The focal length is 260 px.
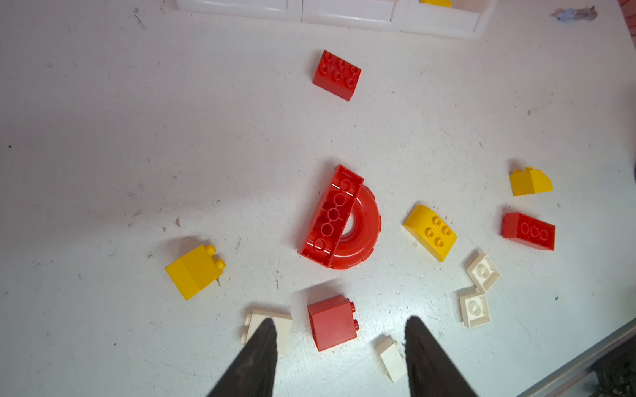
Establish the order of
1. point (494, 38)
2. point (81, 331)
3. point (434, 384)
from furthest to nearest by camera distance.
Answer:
1. point (494, 38)
2. point (81, 331)
3. point (434, 384)

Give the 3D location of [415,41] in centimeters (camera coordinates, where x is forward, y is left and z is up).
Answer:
(33.1, -13.4, 20.1)

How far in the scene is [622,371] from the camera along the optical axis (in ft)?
1.050

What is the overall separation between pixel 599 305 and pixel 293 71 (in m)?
0.516

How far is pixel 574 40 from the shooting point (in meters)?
0.394

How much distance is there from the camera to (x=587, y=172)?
36.4cm

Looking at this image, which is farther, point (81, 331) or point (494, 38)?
point (494, 38)

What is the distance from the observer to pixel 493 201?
0.325 metres

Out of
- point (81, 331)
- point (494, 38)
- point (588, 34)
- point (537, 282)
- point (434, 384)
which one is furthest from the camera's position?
point (588, 34)

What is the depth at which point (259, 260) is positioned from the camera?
265 mm

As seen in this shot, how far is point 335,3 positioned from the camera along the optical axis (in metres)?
0.269

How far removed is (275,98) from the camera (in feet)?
0.941

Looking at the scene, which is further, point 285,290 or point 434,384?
point 285,290

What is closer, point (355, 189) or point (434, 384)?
point (434, 384)

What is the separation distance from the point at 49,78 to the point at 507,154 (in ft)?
1.714

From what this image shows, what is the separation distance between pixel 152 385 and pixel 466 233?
1.171 feet

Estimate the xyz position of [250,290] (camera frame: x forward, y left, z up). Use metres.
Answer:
(0.261, 0.065, -0.084)

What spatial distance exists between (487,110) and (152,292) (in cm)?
44.5

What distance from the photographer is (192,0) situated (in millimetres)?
251

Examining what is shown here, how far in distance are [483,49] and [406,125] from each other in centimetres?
18.0

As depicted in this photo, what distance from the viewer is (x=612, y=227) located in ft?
1.183

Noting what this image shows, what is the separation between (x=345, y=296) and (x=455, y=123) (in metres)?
0.253

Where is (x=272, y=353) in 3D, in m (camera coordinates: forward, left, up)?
(0.095, 0.016, -0.052)
